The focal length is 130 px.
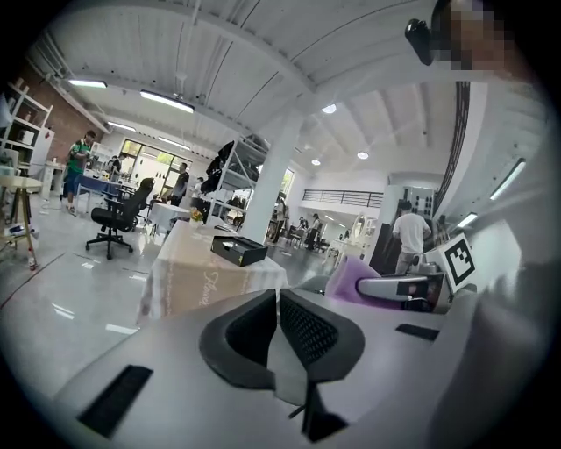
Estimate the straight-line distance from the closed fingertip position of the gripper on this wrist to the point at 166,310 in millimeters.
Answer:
560

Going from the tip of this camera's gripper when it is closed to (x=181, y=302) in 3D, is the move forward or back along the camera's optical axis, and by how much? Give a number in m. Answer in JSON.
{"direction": "forward", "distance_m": 0.287}

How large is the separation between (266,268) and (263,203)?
107.0cm

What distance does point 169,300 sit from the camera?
37.0 centimetres

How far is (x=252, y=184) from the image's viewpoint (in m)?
1.727

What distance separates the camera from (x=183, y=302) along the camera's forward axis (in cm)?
40.3

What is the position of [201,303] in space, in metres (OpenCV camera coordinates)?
(-0.309, 0.320, 0.448)

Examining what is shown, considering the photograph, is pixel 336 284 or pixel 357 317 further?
pixel 336 284

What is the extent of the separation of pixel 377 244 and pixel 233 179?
291.7cm

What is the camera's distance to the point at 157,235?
2.219m

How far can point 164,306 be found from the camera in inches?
13.97

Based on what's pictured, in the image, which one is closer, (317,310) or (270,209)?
(317,310)

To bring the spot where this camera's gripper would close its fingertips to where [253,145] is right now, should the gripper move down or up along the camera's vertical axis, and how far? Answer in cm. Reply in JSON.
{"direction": "up", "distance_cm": 113.6}

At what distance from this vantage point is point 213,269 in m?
0.472

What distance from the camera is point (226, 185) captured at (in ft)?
8.461

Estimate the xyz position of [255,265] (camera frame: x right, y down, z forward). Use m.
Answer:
(-0.110, 0.203, 0.646)

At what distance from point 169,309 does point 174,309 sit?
2.0cm

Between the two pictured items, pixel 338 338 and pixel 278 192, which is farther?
pixel 278 192

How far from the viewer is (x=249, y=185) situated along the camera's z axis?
2084 mm

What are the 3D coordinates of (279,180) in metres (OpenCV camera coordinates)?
(0.022, -0.570, 1.630)

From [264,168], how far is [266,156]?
230 mm

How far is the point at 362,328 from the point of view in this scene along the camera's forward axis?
45 mm

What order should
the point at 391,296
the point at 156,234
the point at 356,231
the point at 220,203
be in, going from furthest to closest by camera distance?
the point at 356,231
the point at 156,234
the point at 220,203
the point at 391,296

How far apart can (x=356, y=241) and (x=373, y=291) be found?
3118mm

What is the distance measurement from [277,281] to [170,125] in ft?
16.418

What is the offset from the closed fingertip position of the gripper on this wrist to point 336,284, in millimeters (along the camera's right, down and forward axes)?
(83, 39, 76)

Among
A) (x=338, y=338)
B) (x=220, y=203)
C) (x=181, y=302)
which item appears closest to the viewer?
(x=338, y=338)
